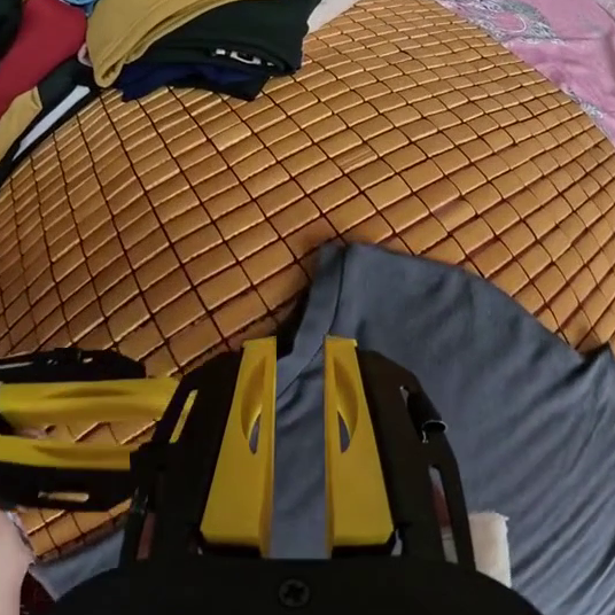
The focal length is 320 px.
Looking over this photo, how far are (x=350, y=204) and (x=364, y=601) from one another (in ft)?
0.838

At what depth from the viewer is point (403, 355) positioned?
0.219m

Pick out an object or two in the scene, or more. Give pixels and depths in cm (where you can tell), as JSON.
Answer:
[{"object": "pink sheet", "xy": [570, 43]}, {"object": "gray short sleeve", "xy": [477, 422], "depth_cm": 19.8}]

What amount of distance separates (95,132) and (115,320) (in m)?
0.247

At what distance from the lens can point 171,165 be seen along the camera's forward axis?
27.2cm

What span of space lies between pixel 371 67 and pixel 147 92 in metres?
0.262

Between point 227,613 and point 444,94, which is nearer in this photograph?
point 227,613

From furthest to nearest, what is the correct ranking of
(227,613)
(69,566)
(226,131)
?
(226,131)
(69,566)
(227,613)

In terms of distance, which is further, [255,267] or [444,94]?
[444,94]

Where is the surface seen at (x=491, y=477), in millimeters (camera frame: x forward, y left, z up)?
(188, -134, -119)

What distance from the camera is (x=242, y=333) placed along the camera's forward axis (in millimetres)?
224

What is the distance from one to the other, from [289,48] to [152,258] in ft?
0.804

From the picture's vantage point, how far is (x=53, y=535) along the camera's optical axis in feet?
0.572

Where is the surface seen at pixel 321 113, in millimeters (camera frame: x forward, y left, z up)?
(289, -15, 193)

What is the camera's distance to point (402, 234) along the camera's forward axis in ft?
0.810

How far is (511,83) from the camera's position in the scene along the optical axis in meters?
0.318

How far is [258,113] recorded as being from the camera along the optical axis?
29.2 centimetres

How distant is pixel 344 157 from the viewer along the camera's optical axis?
271 millimetres
